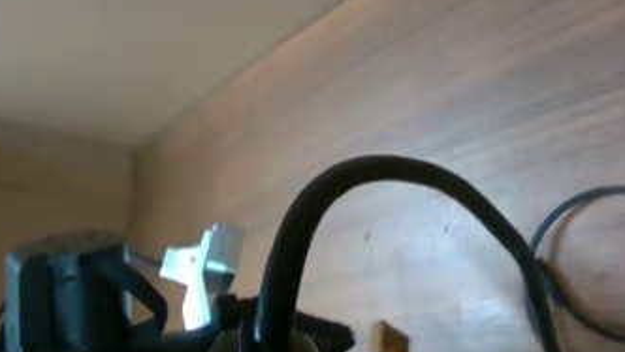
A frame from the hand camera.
[request] I'd like to know the distance between the point at [592, 93] and the point at [386, 281]. Give it in inches. Round it.
[reply] The distance is about 10 in.
[request] What depth does the camera see the point at [142, 61] at (inches)? Round it.
[reply] Roughly 34 in from the viewpoint.
[request] what depth is the point at [337, 209] at
Give it in inches. Round it.
[reply] Close to 27 in.
[request] Checking: how far is the point at [386, 281] from my camera right now (inches)? Round it.
[reply] Around 24 in.
[request] For this photo, is the point at [132, 123] or the point at [592, 93] closer to the camera?
[reply] That's the point at [592, 93].
[request] The point at [198, 12] is how far from the point at [132, 123] (inches)? Round it.
[reply] Roughly 15 in in a straight line.
